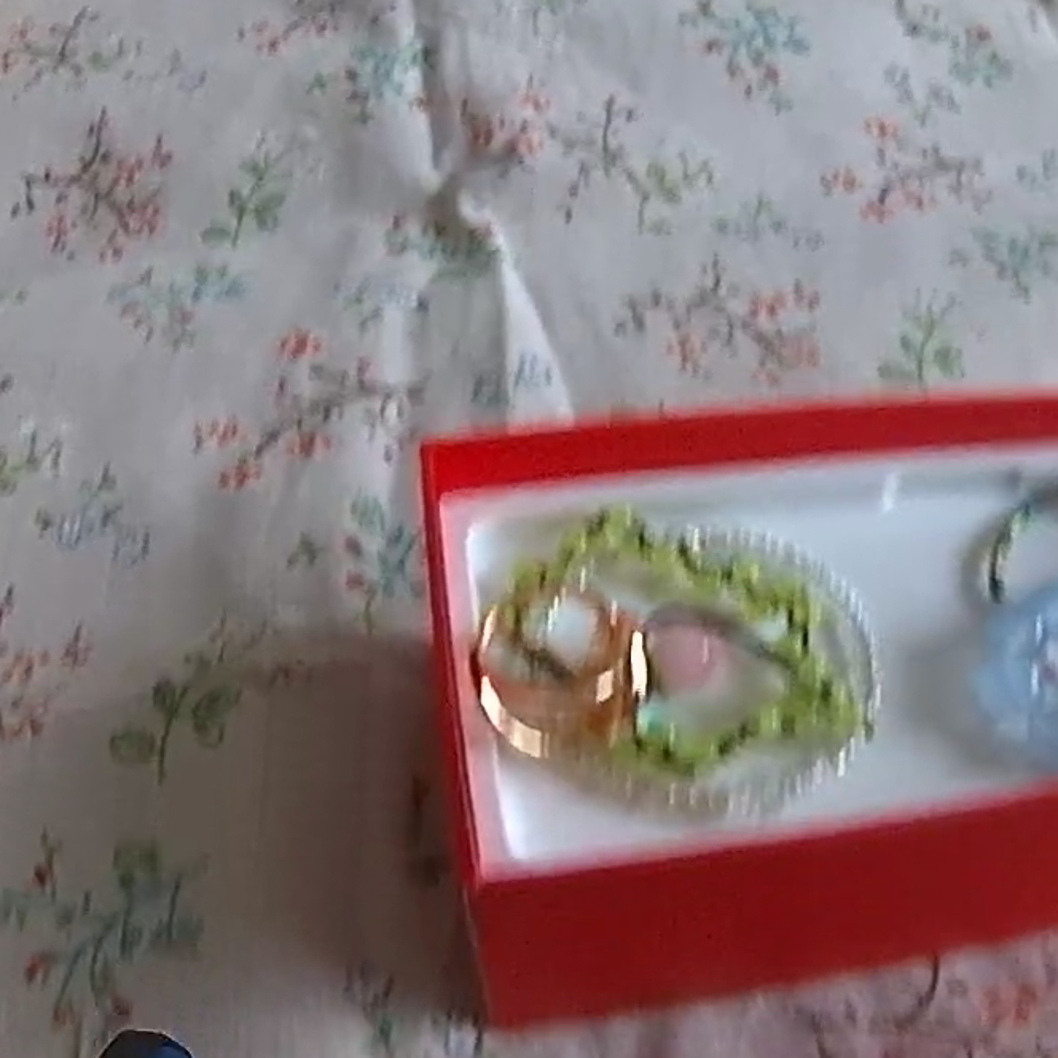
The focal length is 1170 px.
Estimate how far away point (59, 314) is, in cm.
30.2
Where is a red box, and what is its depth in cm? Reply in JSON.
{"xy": [783, 904], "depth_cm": 17.7}
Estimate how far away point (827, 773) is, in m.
0.194
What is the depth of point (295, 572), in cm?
24.8
